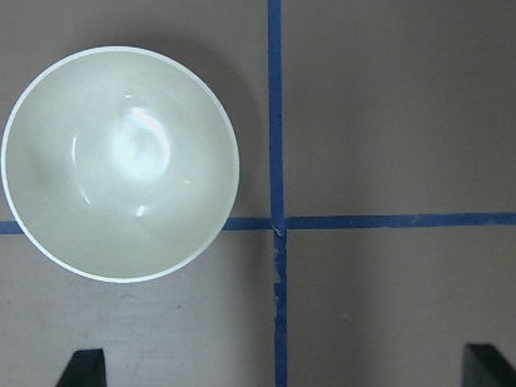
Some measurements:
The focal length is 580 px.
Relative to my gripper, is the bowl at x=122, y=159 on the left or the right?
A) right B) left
B
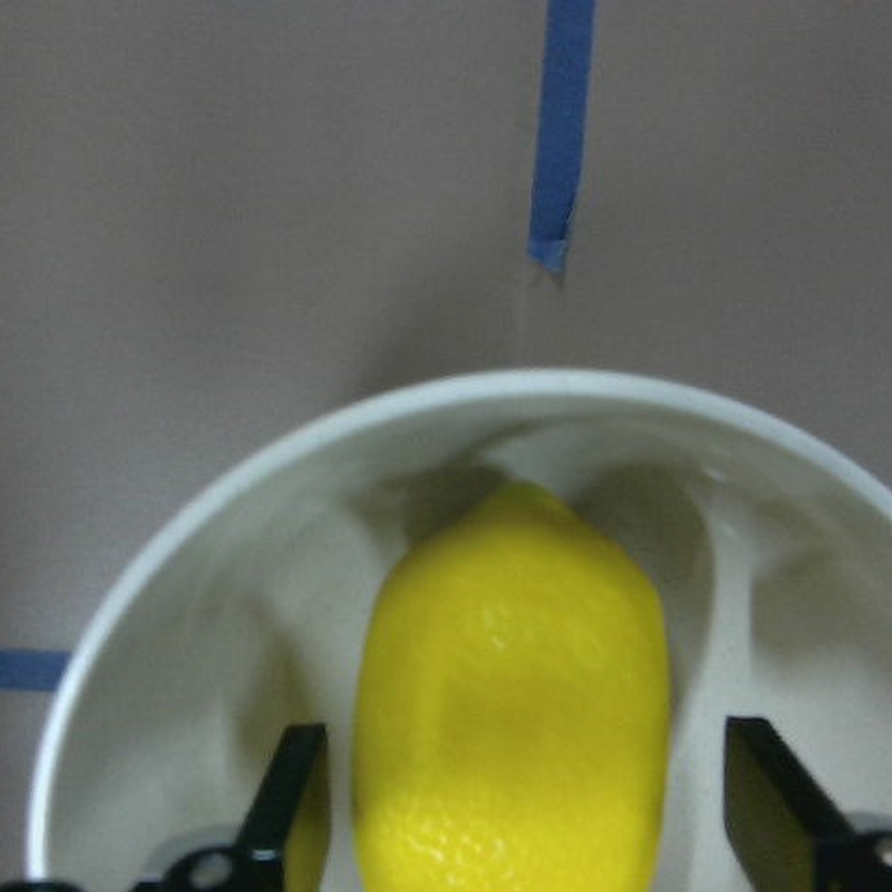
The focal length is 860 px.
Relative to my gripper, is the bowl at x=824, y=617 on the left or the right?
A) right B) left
A
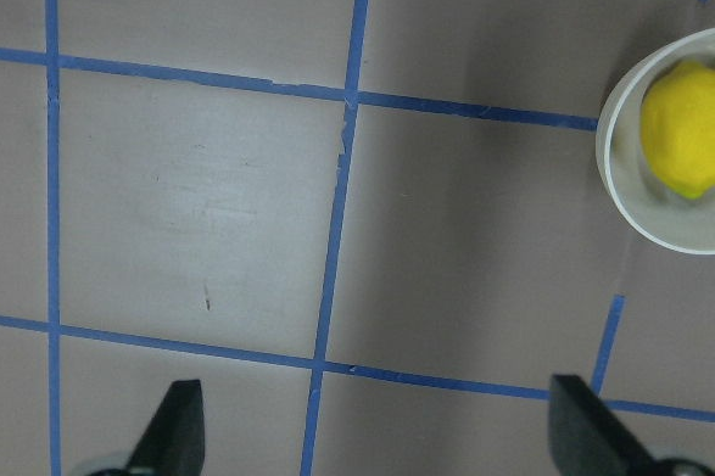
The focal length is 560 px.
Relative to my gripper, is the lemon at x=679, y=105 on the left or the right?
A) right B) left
A
